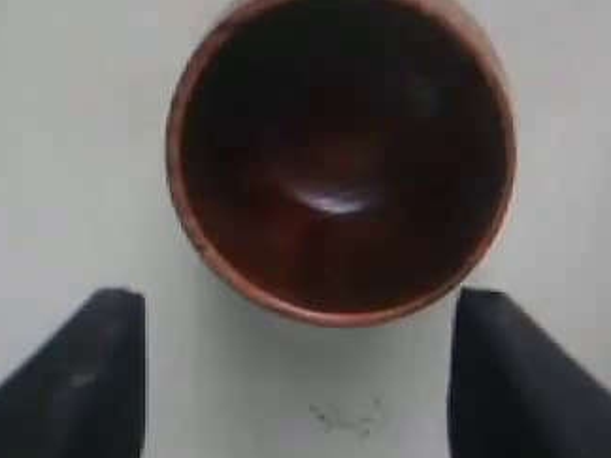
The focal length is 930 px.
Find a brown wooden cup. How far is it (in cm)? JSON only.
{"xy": [340, 123], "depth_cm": 23.5}
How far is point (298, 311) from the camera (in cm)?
17.6
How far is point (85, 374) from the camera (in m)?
0.092
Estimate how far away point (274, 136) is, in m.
0.233
